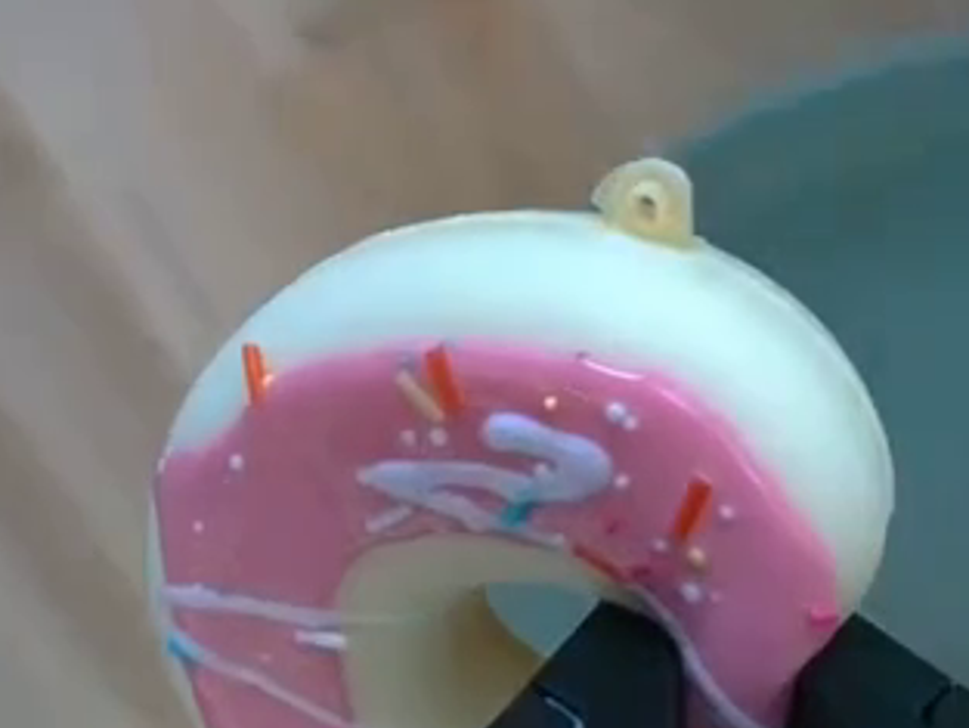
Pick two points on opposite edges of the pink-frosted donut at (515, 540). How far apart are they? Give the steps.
Actual size ~ 6.2 cm
Edges: (157, 474), (842, 618)
Size in pixels = sqrt((842 - 157)**2 + (618 - 474)**2) = 700 px
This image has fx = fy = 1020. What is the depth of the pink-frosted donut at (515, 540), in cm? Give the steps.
Depth = focal length * actual size / size in pixels = 1020 * 6.2 / 700 = 9.0 cm
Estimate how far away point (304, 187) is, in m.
0.159
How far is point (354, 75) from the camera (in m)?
0.149
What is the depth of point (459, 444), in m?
0.082
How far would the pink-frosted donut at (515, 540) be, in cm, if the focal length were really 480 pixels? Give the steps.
Depth = focal length * actual size / size in pixels = 480 * 6.2 / 700 = 4.3 cm
